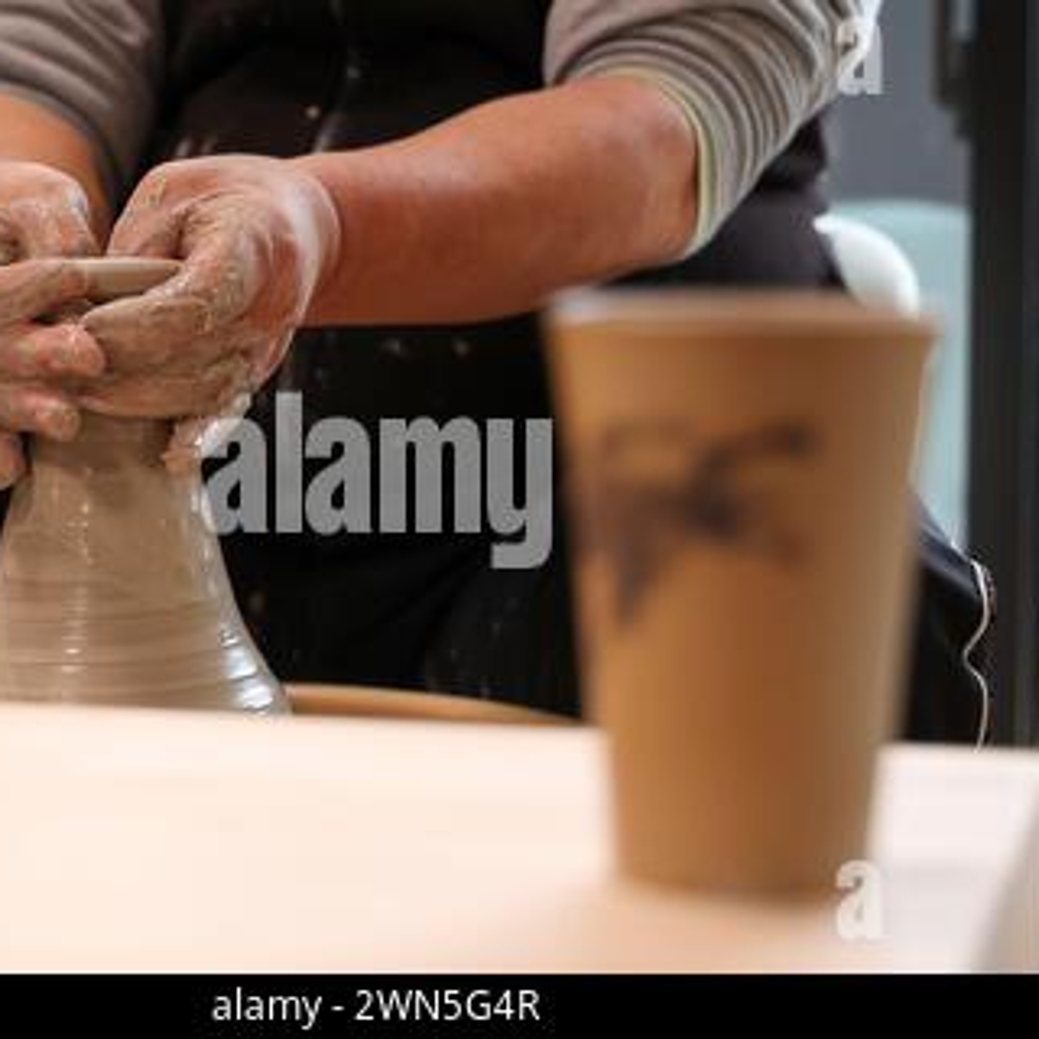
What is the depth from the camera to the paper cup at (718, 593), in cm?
45.7
